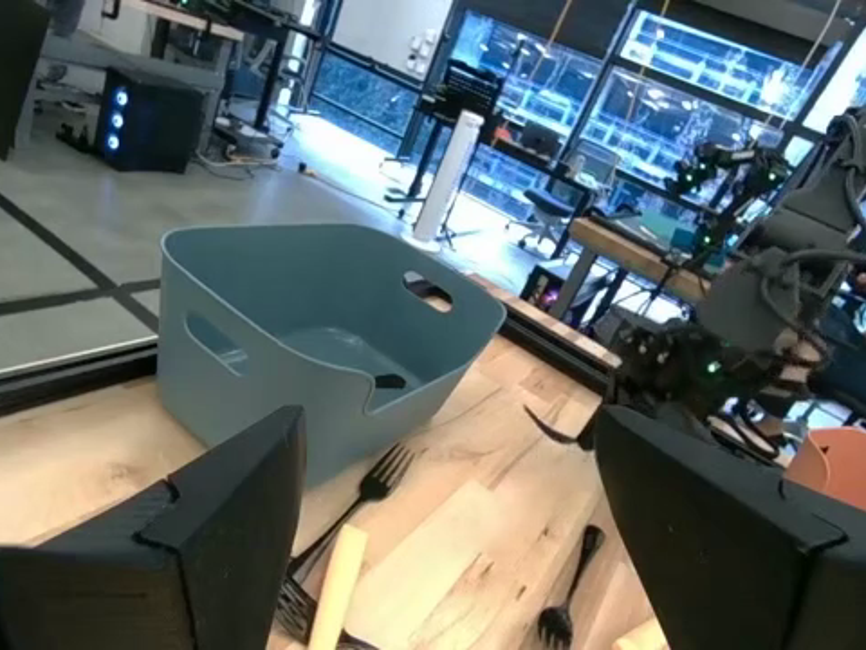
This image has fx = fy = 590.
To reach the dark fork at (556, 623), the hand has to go right.
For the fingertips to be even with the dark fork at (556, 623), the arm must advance 18.9 centimeters.
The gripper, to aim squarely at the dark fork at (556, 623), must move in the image down.
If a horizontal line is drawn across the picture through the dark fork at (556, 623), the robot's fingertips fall above it.
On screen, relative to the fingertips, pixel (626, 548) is lower.
